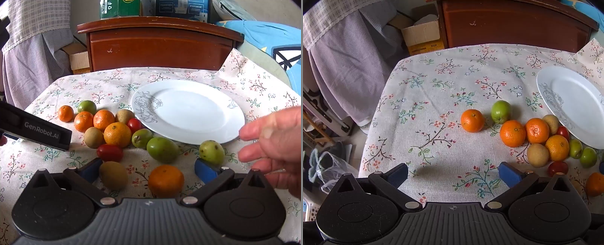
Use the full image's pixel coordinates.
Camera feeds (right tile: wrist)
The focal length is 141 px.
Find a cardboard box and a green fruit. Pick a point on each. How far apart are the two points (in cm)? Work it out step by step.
Cardboard box: pixel (421, 36), depth ≈ 37.9 cm
Green fruit: pixel (500, 111), depth ≈ 16.8 cm
Gap in the image plane ≈ 33.1 cm
Depth gap = 37.9 − 16.8 = 21.1 cm
Straight-line distance = √(gap in the image plane² + depth gap²) = √(33.1² + 21.1²) = 39.3 cm
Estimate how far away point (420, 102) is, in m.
0.23
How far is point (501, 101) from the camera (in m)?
0.17
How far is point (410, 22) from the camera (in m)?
0.47
